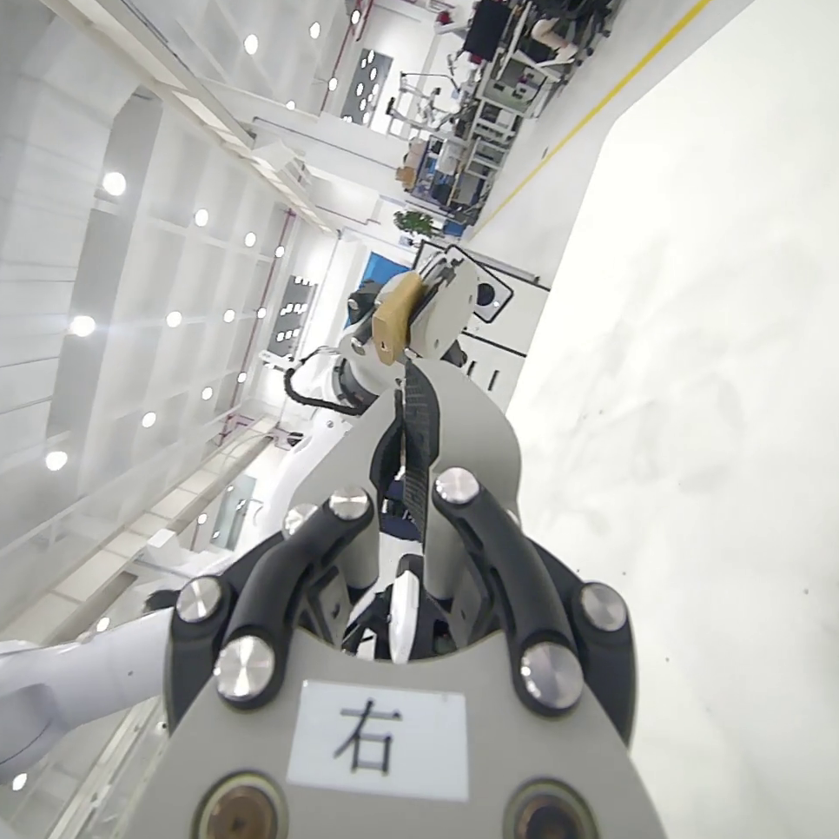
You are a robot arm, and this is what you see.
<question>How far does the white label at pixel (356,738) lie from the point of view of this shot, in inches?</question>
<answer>2.2 inches</answer>
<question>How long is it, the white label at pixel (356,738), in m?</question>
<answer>0.024 meters</answer>
